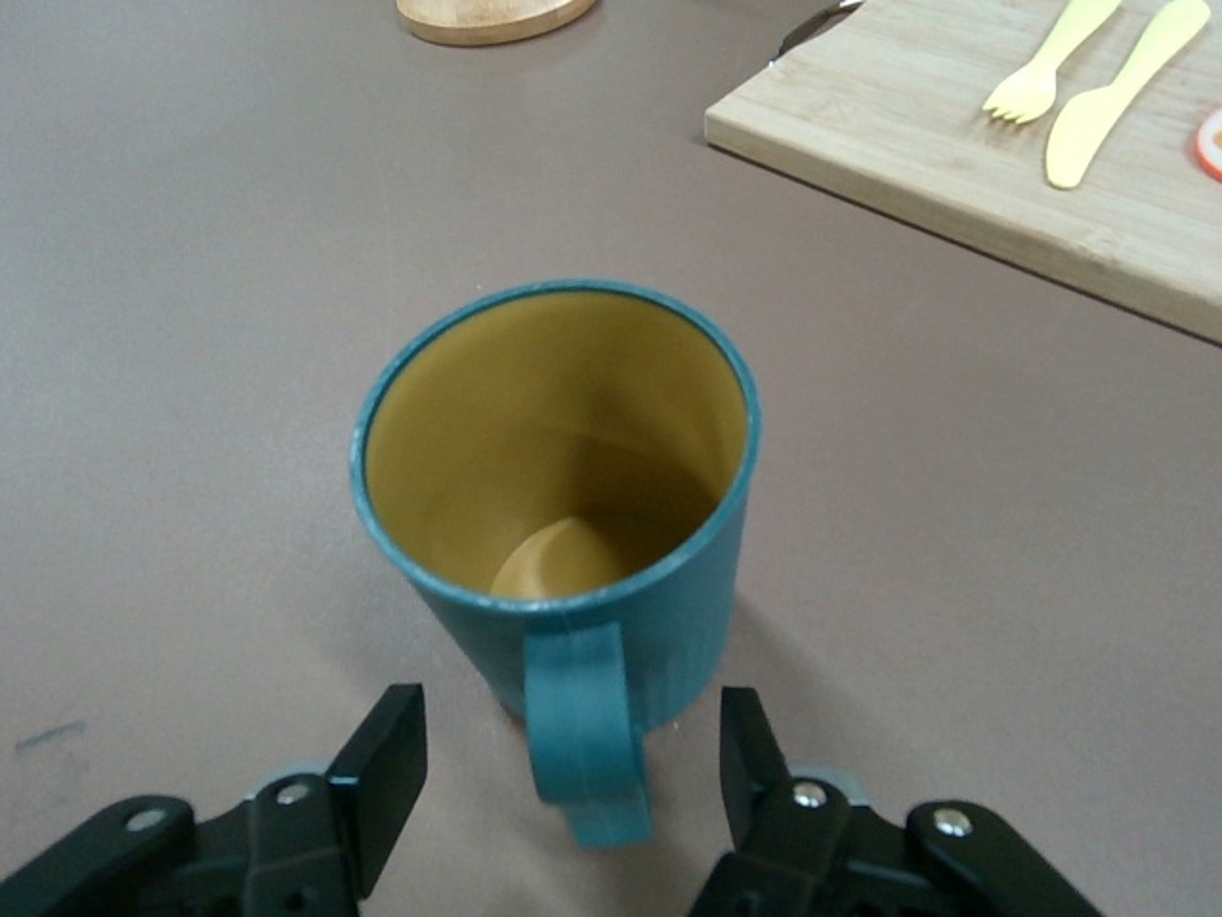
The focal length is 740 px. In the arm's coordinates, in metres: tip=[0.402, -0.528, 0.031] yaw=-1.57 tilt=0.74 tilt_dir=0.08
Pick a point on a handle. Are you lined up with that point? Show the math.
Handle: pixel (571, 747)
Going straight down, the gripper lands at: (570, 746)
Error right in the picture ≈ 0.007 m
Error up in the picture ≈ -0.013 m
Picture right, in the arm's axes = (cos(yaw), sin(yaw)) = (cos(-1.57), sin(-1.57)) = (0.001, -1.000)
Picture up, in the arm's axes = (-sin(yaw), cos(yaw)) = (1.000, 0.001)
Move = error right · picture right + error up · picture up = 0.007 · (0.001, -1.000) + (-0.013) · (1.000, 0.001) = (-0.013, -0.007) m
New position = tip + move = (0.402, -0.528) + (-0.013, -0.007) = (0.389, -0.535) m
Distance to move = √((-0.013)² + (-0.007)²) = 0.015 m
Lined up (within 0.02 m)? 0.015 < 0.02, so yes
